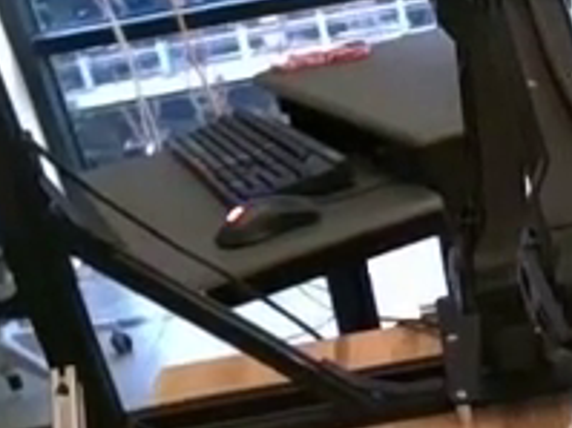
What's farther from the viewpoint: the spot at (326, 64) or the spot at (1, 288)?

Farther: the spot at (1, 288)

Based on this photo, what's the distance between the spot at (12, 334) and the spot at (458, 403)? No need to be exact.

Around 2.5m, point to point.

In this image, which is closer: the spot at (12, 334) or the spot at (185, 173)?

The spot at (185, 173) is nearer.

Distance from camera: which is greater, the spot at (165, 156) or the spot at (458, 403)?

It's the spot at (165, 156).

Guess how far the spot at (222, 369) is from the lens. No need to be exact.

Maybe 1.0m.

